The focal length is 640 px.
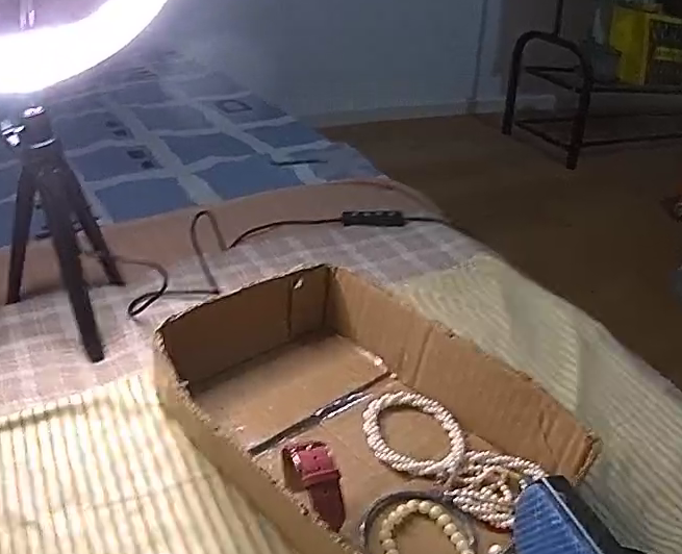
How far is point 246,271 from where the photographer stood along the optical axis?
0.614m

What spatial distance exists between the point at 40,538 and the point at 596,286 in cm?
125.4

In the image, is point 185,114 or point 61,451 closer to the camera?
point 61,451

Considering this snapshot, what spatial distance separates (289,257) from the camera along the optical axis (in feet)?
2.106

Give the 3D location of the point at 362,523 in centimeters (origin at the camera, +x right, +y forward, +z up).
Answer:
(1.6, 35.9, -14.4)

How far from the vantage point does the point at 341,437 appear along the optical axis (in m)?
0.427

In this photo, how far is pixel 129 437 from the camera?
0.411 metres

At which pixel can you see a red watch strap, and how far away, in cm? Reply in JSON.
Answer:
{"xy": [317, 471], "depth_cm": 33.0}

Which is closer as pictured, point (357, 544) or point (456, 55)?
point (357, 544)

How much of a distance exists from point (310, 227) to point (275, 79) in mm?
1342

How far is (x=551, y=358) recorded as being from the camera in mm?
523

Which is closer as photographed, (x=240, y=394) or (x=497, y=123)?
(x=240, y=394)

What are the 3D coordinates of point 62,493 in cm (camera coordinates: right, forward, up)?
(-17.3, 36.2, -13.8)

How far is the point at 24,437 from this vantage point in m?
0.395

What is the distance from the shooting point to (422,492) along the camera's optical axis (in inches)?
15.09

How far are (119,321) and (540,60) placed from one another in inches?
82.49

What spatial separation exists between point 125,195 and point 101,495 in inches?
19.74

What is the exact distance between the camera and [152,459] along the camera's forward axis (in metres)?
0.396
